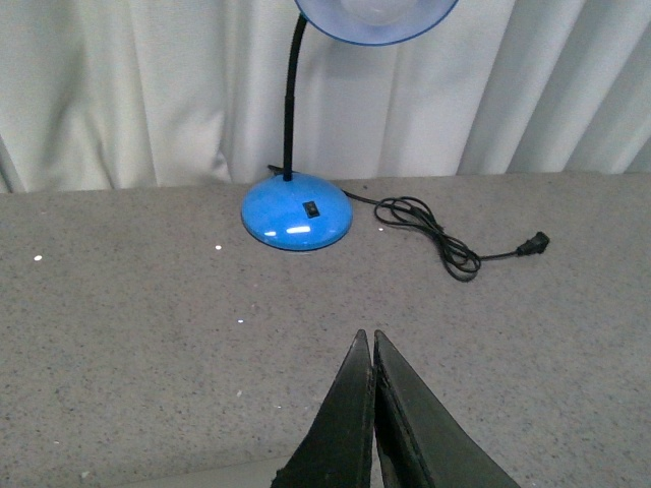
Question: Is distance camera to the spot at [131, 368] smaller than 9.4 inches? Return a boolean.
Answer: false

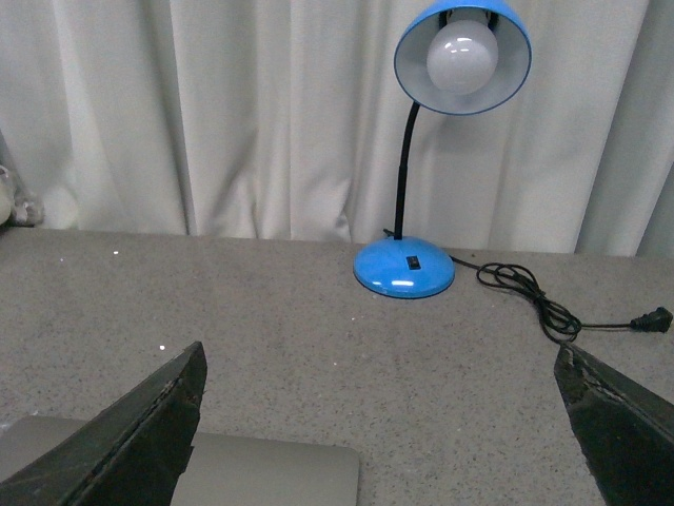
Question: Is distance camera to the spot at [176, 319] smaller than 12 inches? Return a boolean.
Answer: false

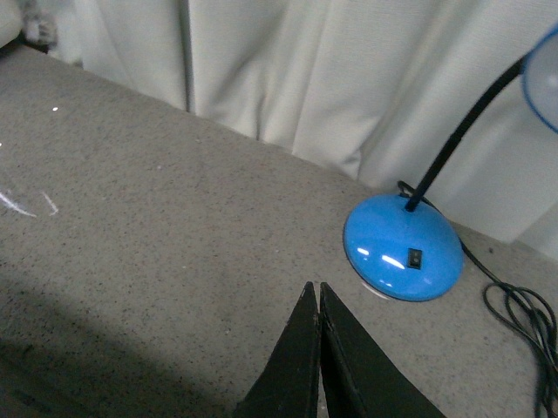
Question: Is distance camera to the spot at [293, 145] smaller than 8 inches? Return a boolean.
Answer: false

